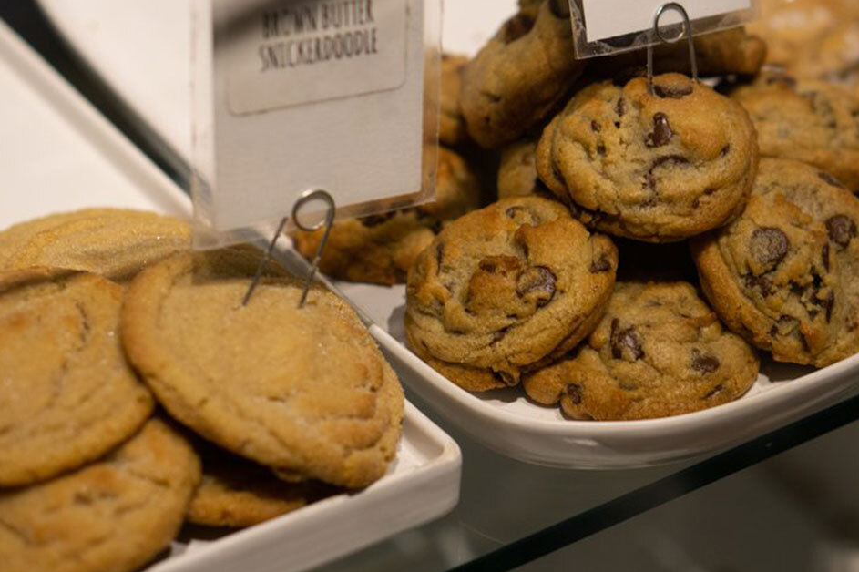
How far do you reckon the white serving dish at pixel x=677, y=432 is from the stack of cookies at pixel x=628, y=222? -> 7.2 centimeters
